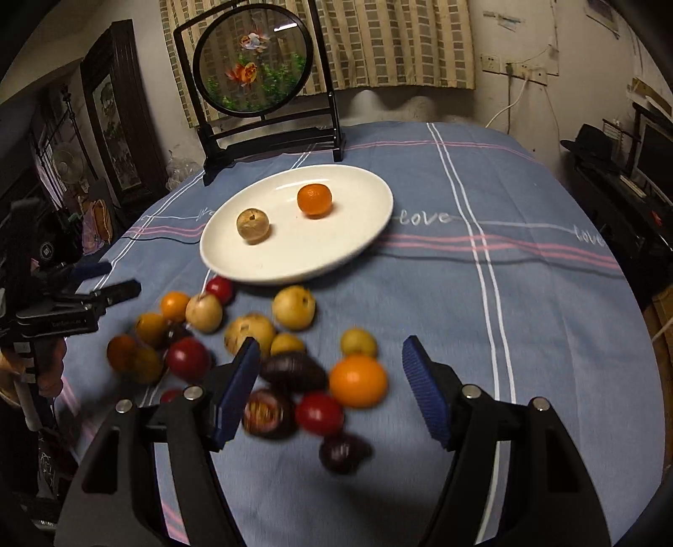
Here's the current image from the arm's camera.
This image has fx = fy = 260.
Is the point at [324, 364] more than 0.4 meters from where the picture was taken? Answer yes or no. No
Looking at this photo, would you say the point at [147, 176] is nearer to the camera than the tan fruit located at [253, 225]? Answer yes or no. No
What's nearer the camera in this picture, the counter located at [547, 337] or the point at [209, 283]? The counter located at [547, 337] sits closer.
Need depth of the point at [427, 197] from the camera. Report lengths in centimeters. I'd say 33.5 centimeters.
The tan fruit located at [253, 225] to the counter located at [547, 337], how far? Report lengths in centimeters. Approximately 34.7 centimeters.
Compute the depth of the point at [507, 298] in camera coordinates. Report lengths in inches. Roughly 8.0 inches from the viewpoint.
